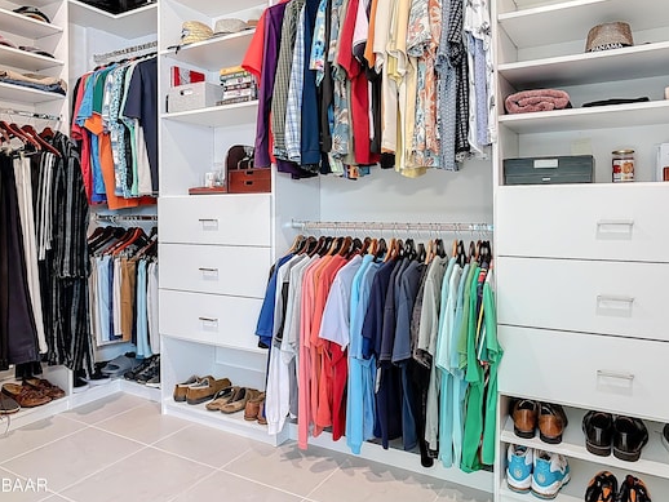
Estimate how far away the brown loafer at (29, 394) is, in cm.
261.9
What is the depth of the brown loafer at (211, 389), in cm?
268.8
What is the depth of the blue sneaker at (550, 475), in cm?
177.1
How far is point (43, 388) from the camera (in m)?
2.729
